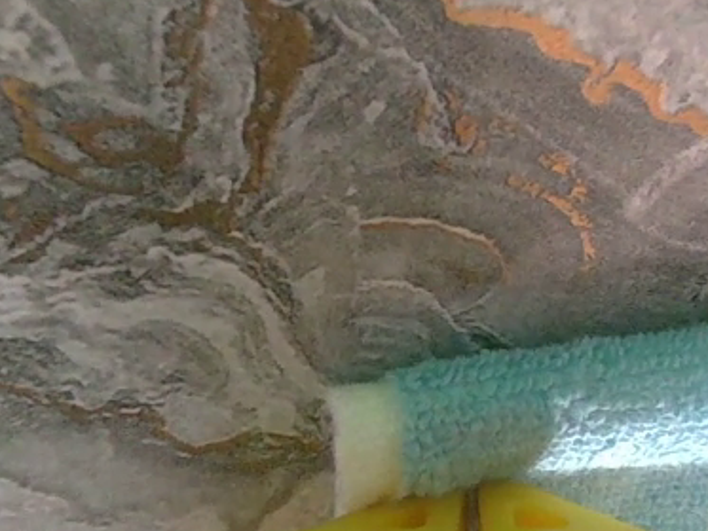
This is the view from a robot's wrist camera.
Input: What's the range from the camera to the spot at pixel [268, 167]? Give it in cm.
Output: 7 centimeters
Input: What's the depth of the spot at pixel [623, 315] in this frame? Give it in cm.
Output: 8 centimeters
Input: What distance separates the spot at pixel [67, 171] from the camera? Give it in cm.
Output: 7 centimeters
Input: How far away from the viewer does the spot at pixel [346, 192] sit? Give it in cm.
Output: 7 centimeters
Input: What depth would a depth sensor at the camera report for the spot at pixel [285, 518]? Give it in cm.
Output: 9 centimeters
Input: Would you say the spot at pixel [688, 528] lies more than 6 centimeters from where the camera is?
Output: Yes
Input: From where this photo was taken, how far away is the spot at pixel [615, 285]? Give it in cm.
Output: 8 centimeters
